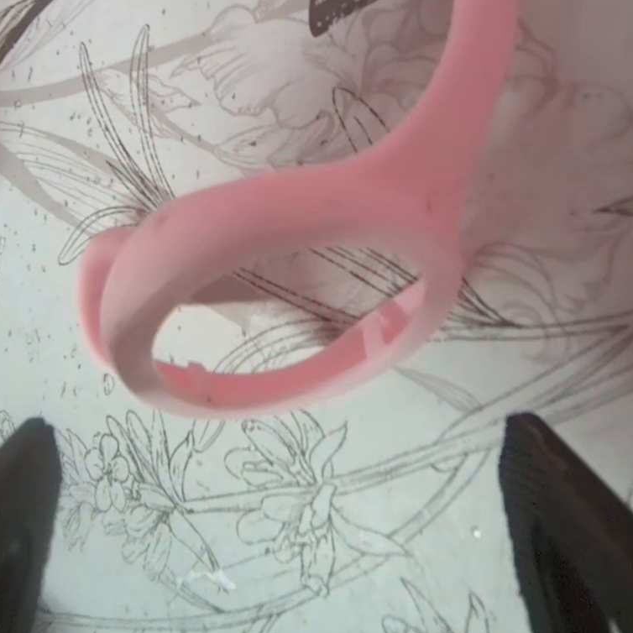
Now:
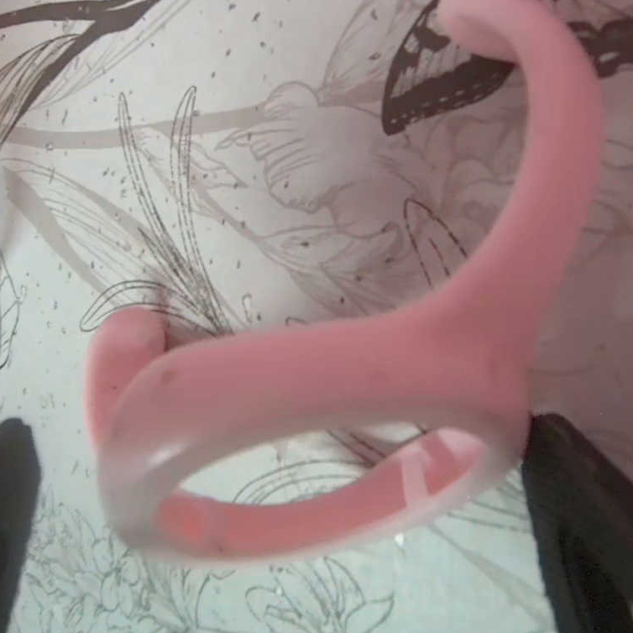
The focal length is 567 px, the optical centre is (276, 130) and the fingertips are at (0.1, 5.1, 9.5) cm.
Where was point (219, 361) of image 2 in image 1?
[200, 202]
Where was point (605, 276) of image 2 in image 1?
[492, 117]
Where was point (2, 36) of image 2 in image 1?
out of view
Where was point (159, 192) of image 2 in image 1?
[122, 125]
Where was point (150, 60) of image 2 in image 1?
[106, 9]
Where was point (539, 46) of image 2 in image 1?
out of view
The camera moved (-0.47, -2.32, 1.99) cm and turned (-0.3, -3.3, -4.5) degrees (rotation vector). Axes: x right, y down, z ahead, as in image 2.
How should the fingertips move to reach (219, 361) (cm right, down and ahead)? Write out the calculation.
Match in image 1: (200, 202)
Lens distortion: small
With the camera's turn undone = (200, 202) rotated by (0.3, 3.3, 4.5) degrees = (228, 194)
Disparity in y = 194 - 361 = -167 px
Pixels from centre = 194 - 130 = 64 px
Depth = (focal length * move down - pixels from centre * move ahead) / disparity = (567 * (-2.32) - 64 * 1.99) / (-167) = (-1315.44 - 127.36) / (-167) = -1442.8 / (-167) = 8.6 cm
Right of the camera ~ -0.9 cm
Down from the camera ~ 3.3 cm
Offset = (right, down, depth) - fingertips = (-0.9, 3.3, 8.6) - (0.1, 5.1, 9.5) = (-1.0, -1.8, -0.9) cm
Between the fingers? no
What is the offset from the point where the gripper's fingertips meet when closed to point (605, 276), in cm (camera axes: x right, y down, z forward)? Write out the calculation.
Match in image 1: (492, 117)
Lens distortion: small
With the camera's turn undone = (492, 117) rotated by (0.3, 3.3, 4.5) degrees = (531, 132)
Disparity in y = 132 - 276 = -144 px
Pixels from centre = 132 - 130 = 2 px
Depth = (focal length * move down - pixels from centre * move ahead) / disparity = (567 * (-2.32) - 2 * 1.99) / (-144) = (-1315.44 - 3.98) / (-144) = -1319.42 / (-144) = 9.2 cm
Right of the camera ~ 5.3 cm
Down from the camera ~ 2.2 cm
Offset = (right, down, depth) - fingertips = (5.3, 2.2, 9.2) - (0.1, 5.1, 9.5) = (5.2, -2.9, -0.3) cm
Between the fingers? no
